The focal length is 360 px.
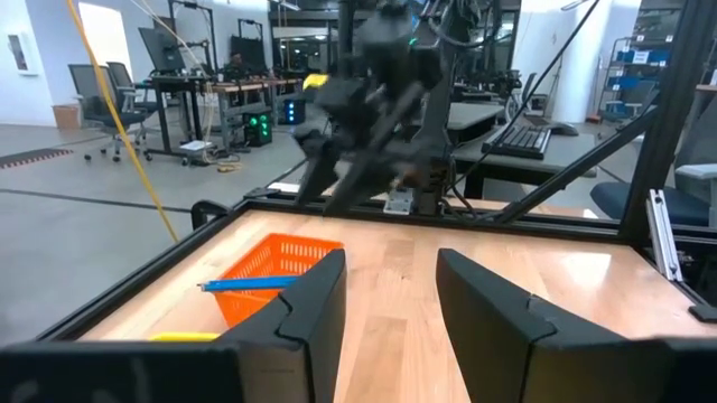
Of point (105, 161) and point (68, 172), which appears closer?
point (68, 172)

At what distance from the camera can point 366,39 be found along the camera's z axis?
378 millimetres

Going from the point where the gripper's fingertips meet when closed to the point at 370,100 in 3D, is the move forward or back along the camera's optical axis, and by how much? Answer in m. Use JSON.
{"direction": "forward", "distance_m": 0.269}

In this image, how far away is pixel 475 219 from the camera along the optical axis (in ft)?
2.228

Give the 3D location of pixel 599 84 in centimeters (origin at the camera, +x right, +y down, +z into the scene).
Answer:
(323.1, -162.6, 485.7)

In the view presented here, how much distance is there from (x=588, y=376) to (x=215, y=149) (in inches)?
188.85

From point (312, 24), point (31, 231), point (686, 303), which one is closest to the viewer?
point (686, 303)

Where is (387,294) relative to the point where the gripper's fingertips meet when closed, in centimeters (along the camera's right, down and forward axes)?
(2.4, 10.2, 37.4)

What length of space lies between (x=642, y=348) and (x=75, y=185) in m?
4.337

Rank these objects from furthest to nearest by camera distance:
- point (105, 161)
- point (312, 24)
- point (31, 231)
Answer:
point (312, 24)
point (105, 161)
point (31, 231)

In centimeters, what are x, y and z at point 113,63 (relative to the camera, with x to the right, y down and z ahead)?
(-319.3, -182.3, 462.1)

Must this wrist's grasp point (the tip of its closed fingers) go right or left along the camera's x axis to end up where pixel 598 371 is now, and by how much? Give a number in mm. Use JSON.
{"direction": "right", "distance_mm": 19}

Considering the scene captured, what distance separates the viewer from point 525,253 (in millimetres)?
599

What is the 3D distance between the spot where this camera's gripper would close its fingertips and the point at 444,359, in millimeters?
312

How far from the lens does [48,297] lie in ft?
5.971

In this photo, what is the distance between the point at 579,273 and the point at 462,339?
55.2 cm

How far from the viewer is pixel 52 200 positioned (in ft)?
9.930

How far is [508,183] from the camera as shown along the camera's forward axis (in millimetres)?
963

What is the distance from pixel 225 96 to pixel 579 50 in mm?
4598

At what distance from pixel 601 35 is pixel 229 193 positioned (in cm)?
487.4

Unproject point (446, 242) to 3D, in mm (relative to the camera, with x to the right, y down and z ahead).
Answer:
(148, 66, 629)

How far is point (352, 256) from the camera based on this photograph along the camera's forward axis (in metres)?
0.576

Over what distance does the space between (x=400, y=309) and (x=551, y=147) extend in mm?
857

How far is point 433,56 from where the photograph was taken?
0.425m

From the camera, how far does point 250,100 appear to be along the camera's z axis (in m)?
5.133

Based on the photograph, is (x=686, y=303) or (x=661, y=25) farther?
(x=661, y=25)

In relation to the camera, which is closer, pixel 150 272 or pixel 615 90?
pixel 150 272
